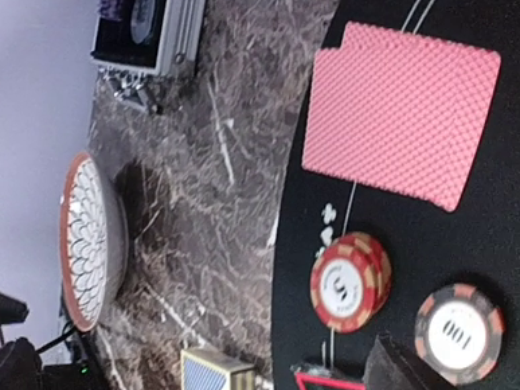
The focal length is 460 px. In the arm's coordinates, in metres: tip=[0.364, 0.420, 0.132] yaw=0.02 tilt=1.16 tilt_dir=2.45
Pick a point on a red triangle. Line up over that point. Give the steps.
Red triangle: pixel (304, 378)
Going straight down, the gripper lands at: (458, 303)
Error right in the image ≈ -0.085 m
Error up in the image ≈ -0.046 m
Image right, in the arm's axes = (cos(yaw), sin(yaw)) = (cos(0.02), sin(0.02)) = (1.000, 0.020)
Image up, in the arm's axes = (-sin(yaw), cos(yaw)) = (-0.020, 1.000)
Move = error right × image right + error up × image up = -0.085 × (1.000, 0.020) + (-0.046) × (-0.020, 1.000) = (-0.084, -0.048) m
New position = tip + move = (0.364, 0.420) + (-0.084, -0.048) = (0.280, 0.372) m
Distance to move = √((-0.084)² + (-0.048)²) = 0.097 m
Lined up before moving (within 0.02 m)? 0.097 ≥ 0.02, so no
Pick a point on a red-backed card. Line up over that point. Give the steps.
Red-backed card: pixel (399, 101)
Going straight down, the gripper lands at: (458, 303)
Error right in the image ≈ -0.027 m
Error up in the image ≈ 0.085 m
Image right, in the arm's axes = (cos(yaw), sin(yaw)) = (cos(0.02), sin(0.02)) = (1.000, 0.020)
Image up, in the arm's axes = (-sin(yaw), cos(yaw)) = (-0.020, 1.000)
Move = error right × image right + error up × image up = -0.027 × (1.000, 0.020) + 0.085 × (-0.020, 1.000) = (-0.029, 0.084) m
New position = tip + move = (0.364, 0.420) + (-0.029, 0.084) = (0.335, 0.504) m
Distance to move = √((-0.029)² + 0.084²) = 0.089 m
Lined up before moving (within 0.02 m)? 0.089 ≥ 0.02, so no
